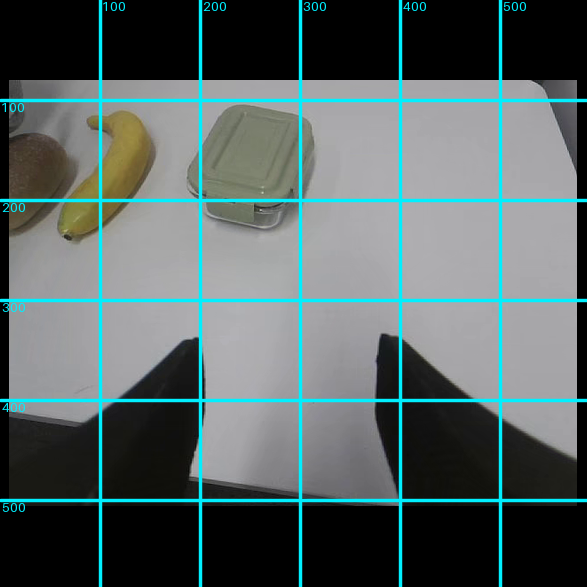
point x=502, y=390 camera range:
361 mm
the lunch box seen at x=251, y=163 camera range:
425 mm
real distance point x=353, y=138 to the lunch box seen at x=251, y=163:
178 mm
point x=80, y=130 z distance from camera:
530 mm
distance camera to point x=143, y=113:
555 mm
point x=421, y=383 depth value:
92 mm
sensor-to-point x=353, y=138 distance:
544 mm
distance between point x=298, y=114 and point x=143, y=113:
196 mm
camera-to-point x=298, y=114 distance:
569 mm
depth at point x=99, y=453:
68 mm
